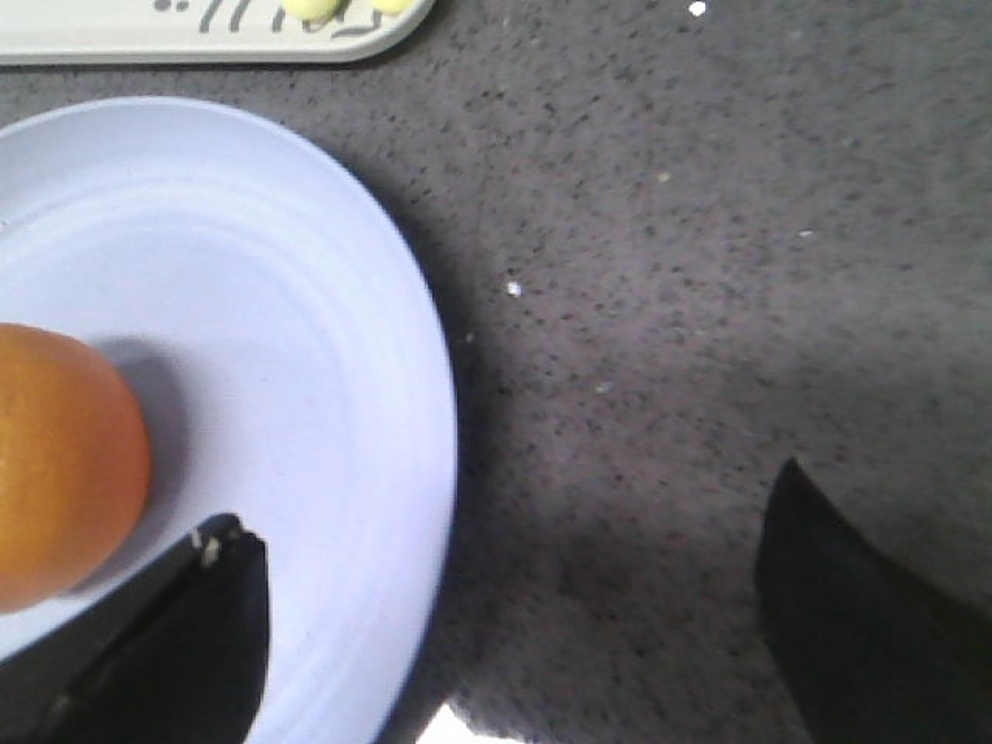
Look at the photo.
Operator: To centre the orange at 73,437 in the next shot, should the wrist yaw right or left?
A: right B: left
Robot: B
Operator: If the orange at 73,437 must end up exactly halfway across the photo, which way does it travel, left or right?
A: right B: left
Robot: A
